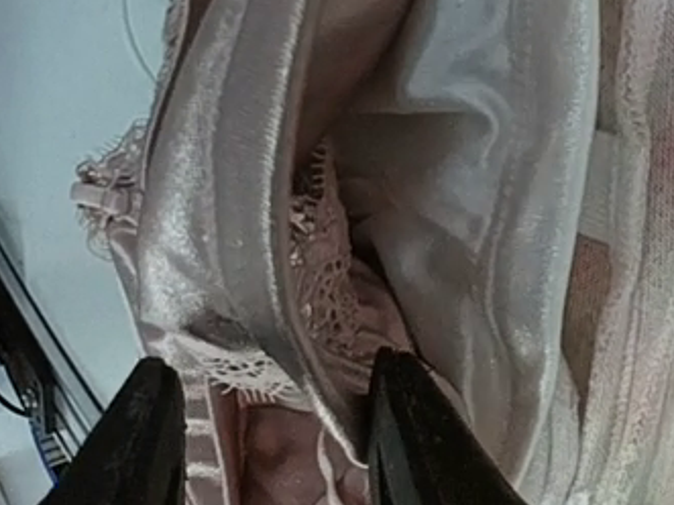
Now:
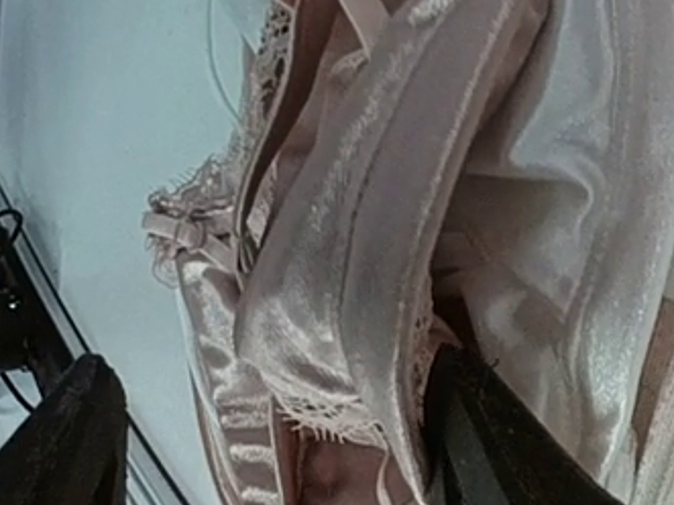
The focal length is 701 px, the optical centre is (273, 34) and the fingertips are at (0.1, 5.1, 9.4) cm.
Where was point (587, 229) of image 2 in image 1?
[494, 162]
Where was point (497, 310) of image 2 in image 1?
[410, 256]
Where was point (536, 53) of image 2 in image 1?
out of view
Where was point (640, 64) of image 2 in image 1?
out of view
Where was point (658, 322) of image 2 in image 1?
[582, 262]
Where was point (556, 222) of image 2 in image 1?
[461, 158]
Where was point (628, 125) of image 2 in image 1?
[528, 48]
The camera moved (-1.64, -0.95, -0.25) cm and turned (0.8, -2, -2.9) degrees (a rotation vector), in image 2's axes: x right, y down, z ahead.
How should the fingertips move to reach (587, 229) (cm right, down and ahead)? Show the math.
Same point in image 1: (494, 162)
Lens distortion: too large to triangulate
Depth ≈ 9.7 cm
Right of the camera ≈ 4.8 cm
Down from the camera ≈ 3.0 cm
From the fingertips = (right, down, depth) − fingertips = (4.8, 3.0, 9.7) − (0.1, 5.1, 9.4) = (4.7, -2.1, 0.3) cm
Would closing now pinch that exact spot? maybe
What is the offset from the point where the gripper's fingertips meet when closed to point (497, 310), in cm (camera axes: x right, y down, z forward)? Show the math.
Same point in image 1: (410, 256)
Lens distortion: too large to triangulate
Depth ≈ 11.0 cm
Right of the camera ≈ 3.9 cm
Down from the camera ≈ 4.7 cm
From the fingertips = (right, down, depth) − fingertips = (3.9, 4.7, 11.0) − (0.1, 5.1, 9.4) = (3.8, -0.4, 1.6) cm
Would closing now pinch that exact spot? no
